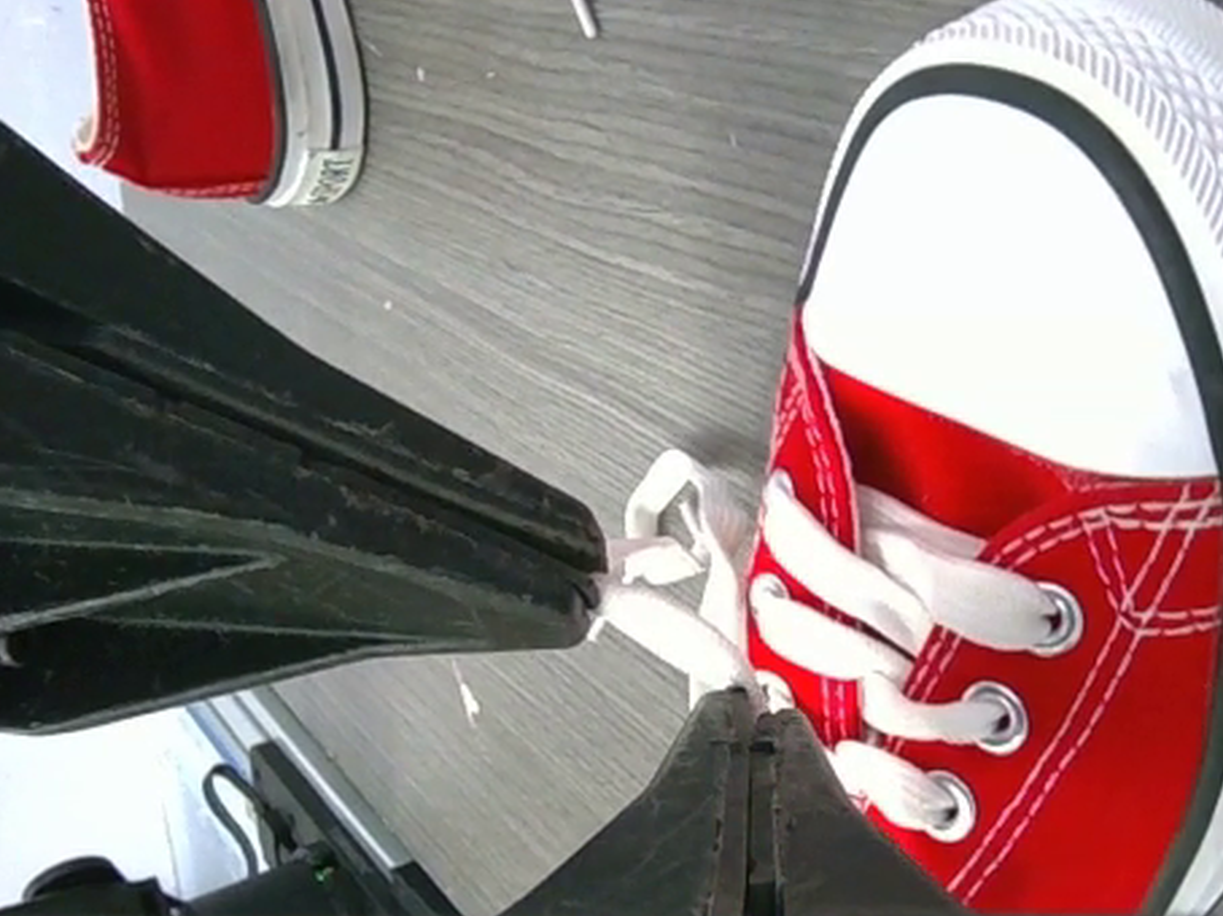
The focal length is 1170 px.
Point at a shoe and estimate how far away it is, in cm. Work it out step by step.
Location: (227, 119)
Opposite edges: (98, 72), (359, 72)
Apparent span = 359 − 98 = 261 px
Actual span ≈ 6.5 cm
Distance from the camera = focal length × actual span ÷ apparent span = 1170 × 6.5 ÷ 261 = 29.1 cm
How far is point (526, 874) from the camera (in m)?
0.381
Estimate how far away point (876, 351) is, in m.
0.154
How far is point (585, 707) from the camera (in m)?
0.326
